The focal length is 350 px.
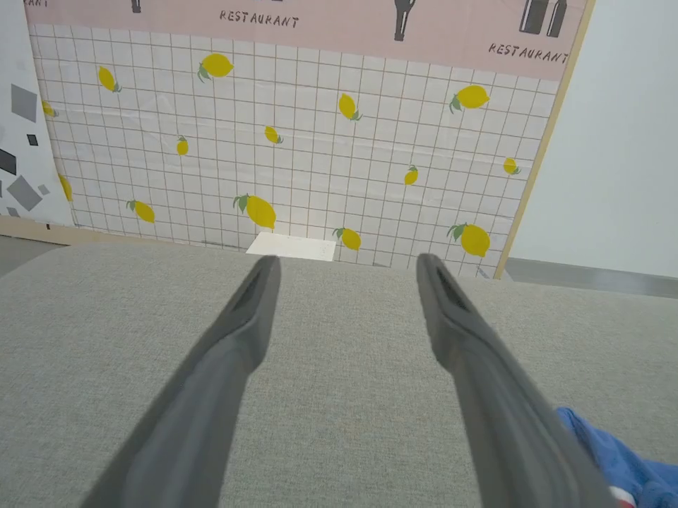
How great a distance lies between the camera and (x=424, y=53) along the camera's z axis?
740 mm

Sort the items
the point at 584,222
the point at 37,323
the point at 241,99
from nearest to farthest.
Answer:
the point at 37,323 < the point at 241,99 < the point at 584,222

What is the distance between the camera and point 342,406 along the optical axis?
25.2 cm

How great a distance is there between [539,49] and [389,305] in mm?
720

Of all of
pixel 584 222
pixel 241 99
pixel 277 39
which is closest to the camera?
pixel 277 39

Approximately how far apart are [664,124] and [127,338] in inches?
53.40

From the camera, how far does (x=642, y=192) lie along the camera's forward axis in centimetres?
103.6

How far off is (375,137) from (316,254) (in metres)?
0.326

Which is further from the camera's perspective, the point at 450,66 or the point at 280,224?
the point at 280,224

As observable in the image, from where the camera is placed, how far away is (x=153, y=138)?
0.869 m

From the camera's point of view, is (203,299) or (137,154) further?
(137,154)

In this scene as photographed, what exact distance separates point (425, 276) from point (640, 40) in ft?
3.957

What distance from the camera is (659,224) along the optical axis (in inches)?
42.49

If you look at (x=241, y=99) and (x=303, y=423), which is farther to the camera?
(x=241, y=99)

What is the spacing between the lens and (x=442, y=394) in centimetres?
26.8

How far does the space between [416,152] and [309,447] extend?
75.1 cm

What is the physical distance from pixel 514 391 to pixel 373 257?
91.6 cm

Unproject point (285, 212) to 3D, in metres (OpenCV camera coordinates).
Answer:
(-0.147, -0.115, 0.943)

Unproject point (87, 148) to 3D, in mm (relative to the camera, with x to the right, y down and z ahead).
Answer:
(-678, -285, 895)

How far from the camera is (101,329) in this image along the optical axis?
299 mm

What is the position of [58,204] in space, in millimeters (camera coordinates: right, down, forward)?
(-834, -148, 987)

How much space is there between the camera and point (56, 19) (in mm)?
743

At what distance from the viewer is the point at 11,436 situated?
0.208m
